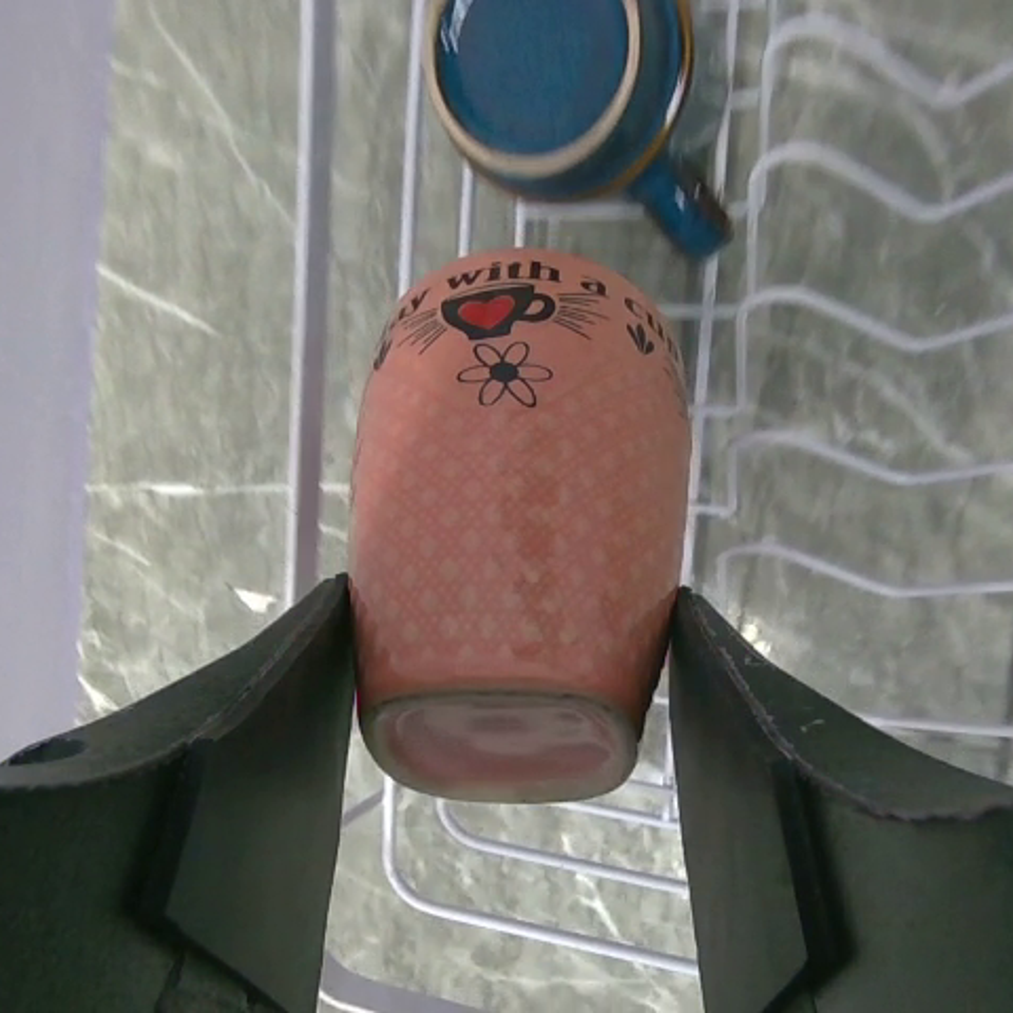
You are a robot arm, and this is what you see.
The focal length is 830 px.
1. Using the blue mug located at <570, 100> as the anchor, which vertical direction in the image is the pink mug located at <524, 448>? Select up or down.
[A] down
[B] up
A
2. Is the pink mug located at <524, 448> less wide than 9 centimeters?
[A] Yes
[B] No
A
